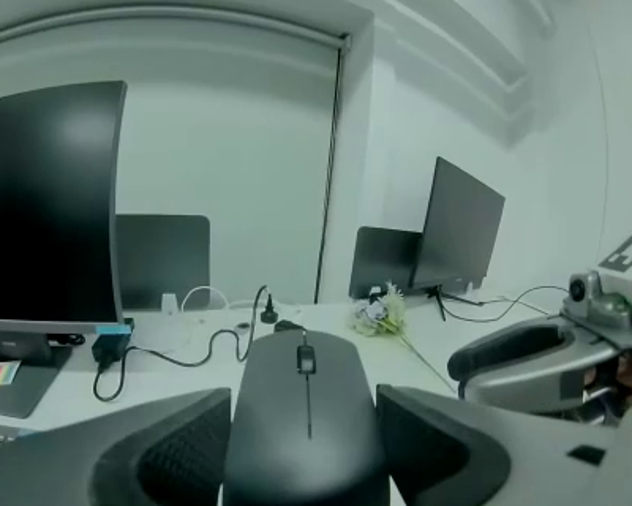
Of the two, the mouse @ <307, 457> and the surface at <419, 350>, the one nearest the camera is the mouse @ <307, 457>.
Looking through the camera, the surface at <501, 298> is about 100.1cm away.
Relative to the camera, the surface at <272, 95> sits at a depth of 78.1cm.
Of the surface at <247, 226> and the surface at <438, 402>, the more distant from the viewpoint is the surface at <247, 226>.
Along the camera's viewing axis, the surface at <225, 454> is 6.6cm out.
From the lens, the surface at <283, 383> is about 8.6cm away.
